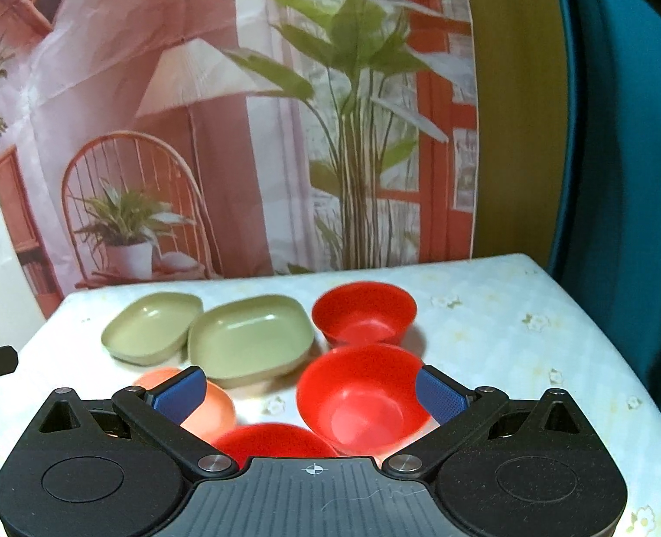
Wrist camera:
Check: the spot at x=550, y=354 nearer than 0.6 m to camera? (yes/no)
yes
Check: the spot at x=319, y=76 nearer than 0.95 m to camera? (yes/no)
yes
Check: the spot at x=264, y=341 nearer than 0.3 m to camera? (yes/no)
no
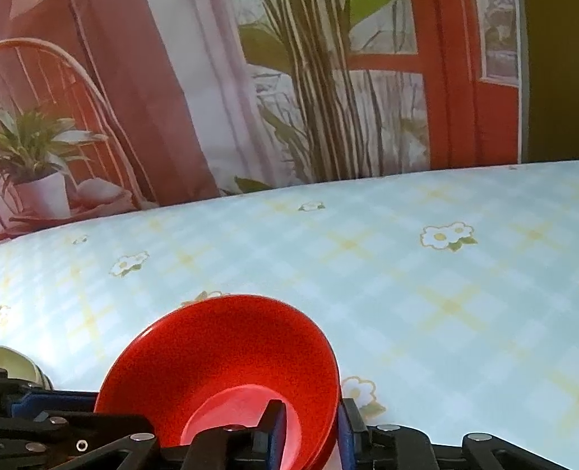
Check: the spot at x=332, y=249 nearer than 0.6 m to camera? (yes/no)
yes
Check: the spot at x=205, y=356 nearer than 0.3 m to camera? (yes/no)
yes
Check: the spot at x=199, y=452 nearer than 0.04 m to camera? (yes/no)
no
